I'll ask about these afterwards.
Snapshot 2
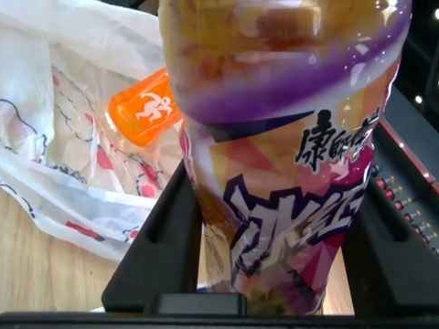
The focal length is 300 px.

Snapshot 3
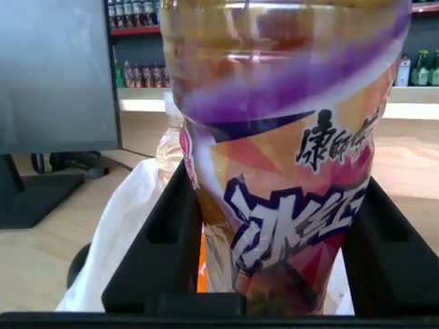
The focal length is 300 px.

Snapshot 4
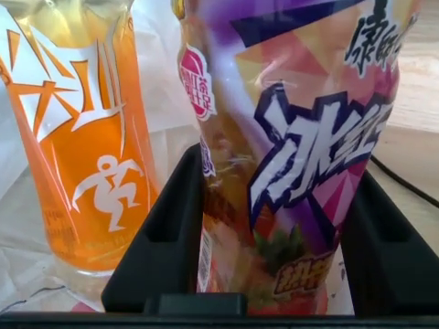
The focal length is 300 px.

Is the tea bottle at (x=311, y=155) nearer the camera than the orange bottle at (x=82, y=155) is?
Yes
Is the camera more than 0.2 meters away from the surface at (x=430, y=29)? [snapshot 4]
Yes
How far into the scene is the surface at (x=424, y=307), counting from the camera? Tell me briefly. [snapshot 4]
It's roughly 0.061 meters from the lens.
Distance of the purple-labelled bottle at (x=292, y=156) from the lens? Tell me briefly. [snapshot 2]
0.065 meters or so.
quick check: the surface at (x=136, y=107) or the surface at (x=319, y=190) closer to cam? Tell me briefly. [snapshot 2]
It's the surface at (x=319, y=190).
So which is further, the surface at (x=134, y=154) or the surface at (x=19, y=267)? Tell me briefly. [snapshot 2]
The surface at (x=134, y=154) is further away.
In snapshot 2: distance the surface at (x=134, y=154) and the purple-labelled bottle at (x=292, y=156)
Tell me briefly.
That's roughly 0.311 meters.
